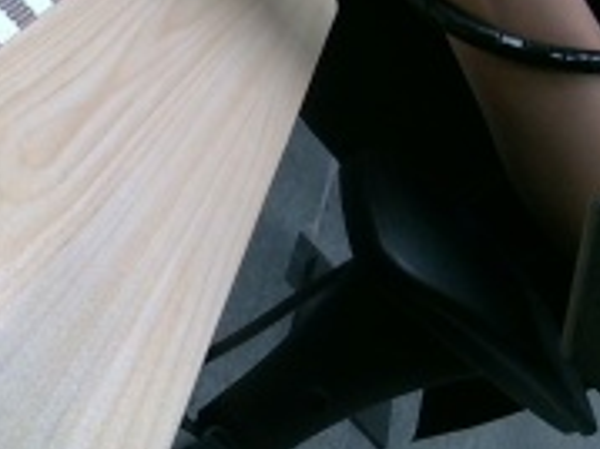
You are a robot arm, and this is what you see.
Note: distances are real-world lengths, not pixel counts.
Input: How far apart, point to point, are the spot at x=51, y=35 and the spot at x=62, y=209? A rough figure will do.
Output: ~62 mm.
Input: How far apart, point to point, are the spot at x=413, y=309 and the spot at x=410, y=296? A rough figure will do.
Output: ~11 mm.
Input: How far apart, point to point, are the spot at x=78, y=152 and the spot at x=541, y=443? A rough figure will do.
Output: ~2049 mm.
Input: The spot at x=413, y=309 is how far from the camera? A rough figure will do.
Output: ~361 mm.
Input: From the camera's point of view, which is nearer: the spot at x=51, y=35 or the spot at x=62, y=209?
Output: The spot at x=62, y=209.
Input: How far away from the viewer does the spot at x=55, y=226 sit? A rough figure will do.
Output: ~177 mm.
Input: closest to cam between the spot at x=410, y=296 and the spot at x=541, y=443?
Output: The spot at x=410, y=296.
Input: Compute the depth of the spot at x=78, y=152 in camera coordinates. A rough figure will do.
Output: ~195 mm.
